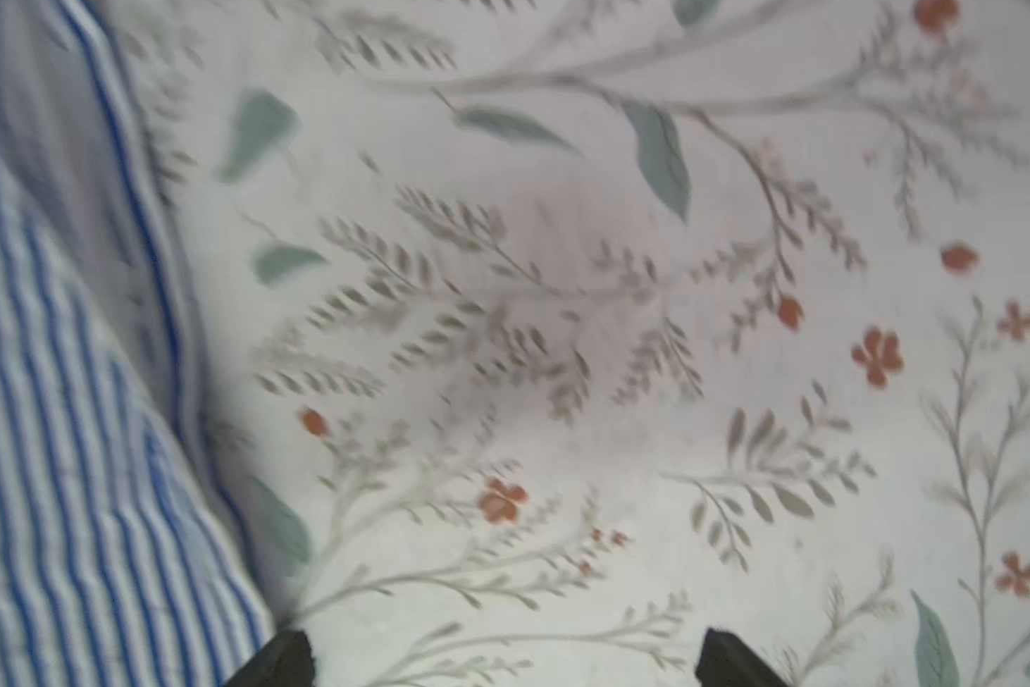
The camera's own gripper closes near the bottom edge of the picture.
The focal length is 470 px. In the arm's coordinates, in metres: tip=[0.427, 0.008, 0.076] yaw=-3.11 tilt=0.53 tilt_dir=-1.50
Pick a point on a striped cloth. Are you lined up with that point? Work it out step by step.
Striped cloth: at (49, 608)
Where the gripper would land: (506, 571)
Offset right in the picture ~ -0.144 m
Offset up in the picture ~ -0.010 m
Picture right, in the arm's axes = (cos(yaw), sin(yaw)) = (cos(-3.11), sin(-3.11)) = (-1.000, -0.032)
Picture up, in the arm's axes = (-sin(yaw), cos(yaw)) = (0.032, -1.000)
Move = offset right * picture right + offset up * picture up = -0.144 * (-1.000, -0.032) + (-0.010) * (0.032, -1.000) = (0.144, 0.015) m
Target = tip + move = (0.427, 0.008) + (0.144, 0.015) = (0.571, 0.023) m
Distance to move = sqrt(0.144**2 + 0.015**2) = 0.145 m
Lined up (within 0.02 m)? 0.145 >= 0.02, so no
